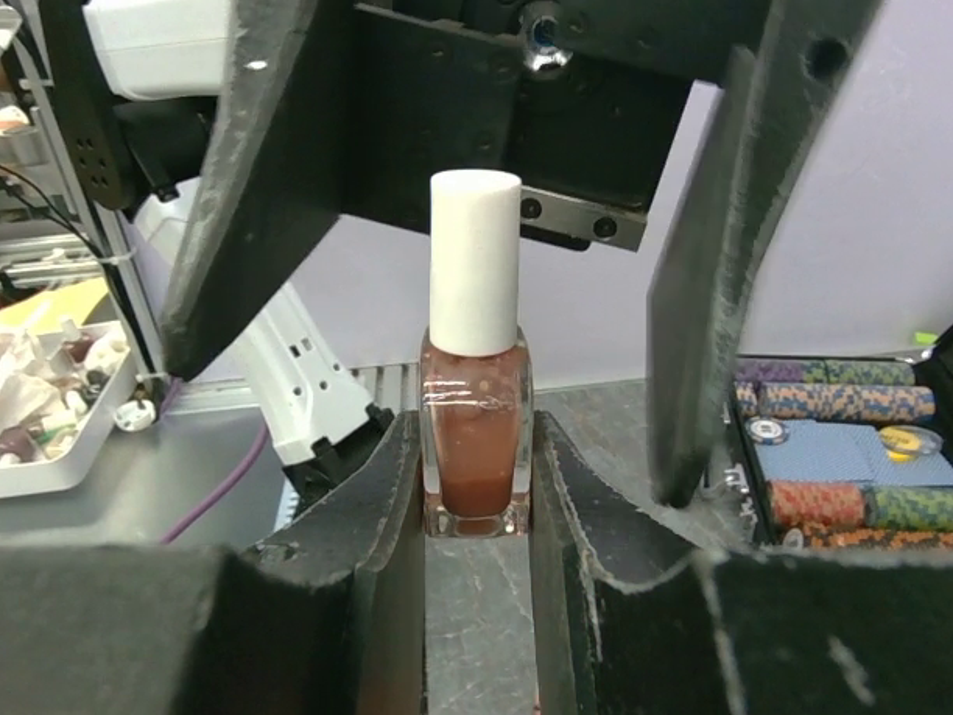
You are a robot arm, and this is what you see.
Prompt: longest dimension the white cap at (475, 193)
Response: The longest visible dimension of the white cap at (475, 193) is 31 millimetres.

Prompt: To grasp the white cap at (475, 193), what opening width is needed?
Response: The width across the white cap at (475, 193) works out to 15 millimetres.

